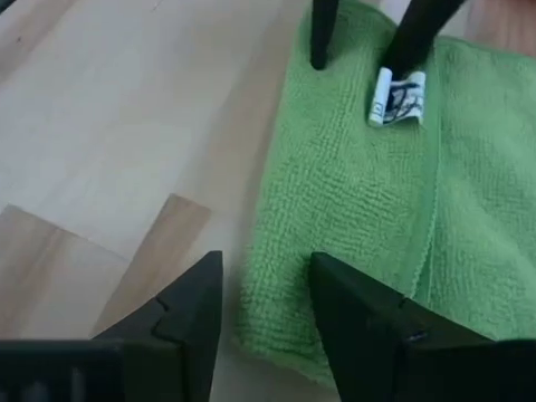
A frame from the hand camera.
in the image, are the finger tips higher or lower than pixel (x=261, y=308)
higher
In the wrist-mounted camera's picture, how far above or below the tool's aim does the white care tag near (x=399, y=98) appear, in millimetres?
up: 44
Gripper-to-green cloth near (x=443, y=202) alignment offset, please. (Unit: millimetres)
right: 65, up: 10
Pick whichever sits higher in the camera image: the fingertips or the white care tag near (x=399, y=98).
the white care tag near (x=399, y=98)
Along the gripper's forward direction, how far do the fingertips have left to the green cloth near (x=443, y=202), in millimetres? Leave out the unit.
25
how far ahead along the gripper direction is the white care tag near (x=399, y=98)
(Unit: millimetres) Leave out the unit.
52
